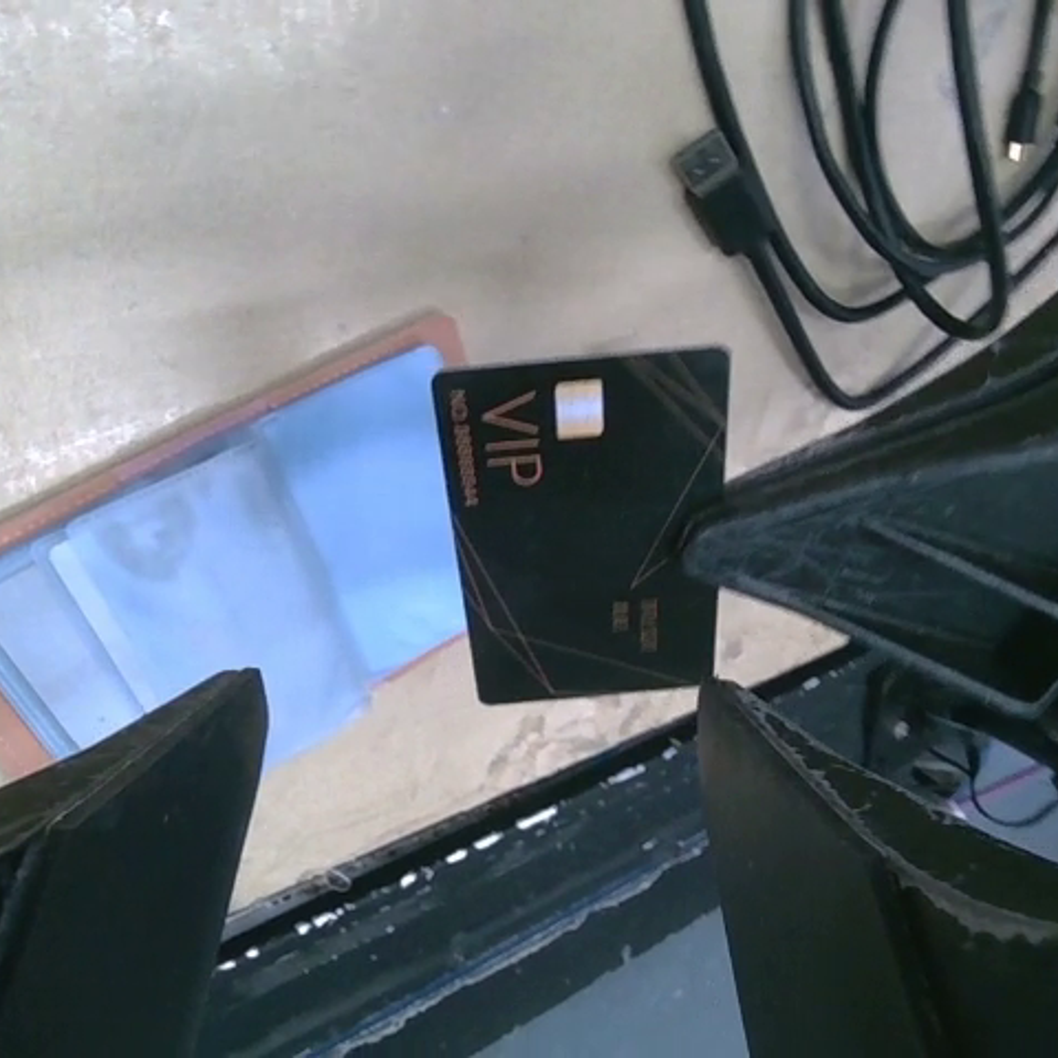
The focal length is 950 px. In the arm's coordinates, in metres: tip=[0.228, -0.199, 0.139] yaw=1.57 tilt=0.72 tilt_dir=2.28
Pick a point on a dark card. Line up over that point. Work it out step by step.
Dark card: at (580, 439)
Going straight down, the gripper lands at: (223, 472)
Gap right in the image ~ 0.037 m
Gap up in the image ~ 0.029 m
Image right, in the arm's axes = (cos(yaw), sin(yaw)) = (cos(1.57), sin(1.57)) = (0.001, 1.000)
Image up, in the arm's axes = (-sin(yaw), cos(yaw)) = (-1.000, 0.001)
Move = gap right * image right + gap up * image up = 0.037 * (0.001, 1.000) + 0.029 * (-1.000, 0.001) = (-0.029, 0.037) m
Goal = tip + move = (0.228, -0.199) + (-0.029, 0.037) = (0.199, -0.162) m
Distance to move = sqrt((-0.029)**2 + 0.037**2) = 0.047 m
Lined up before the move (within 0.02 m)? 0.047 >= 0.02, so no
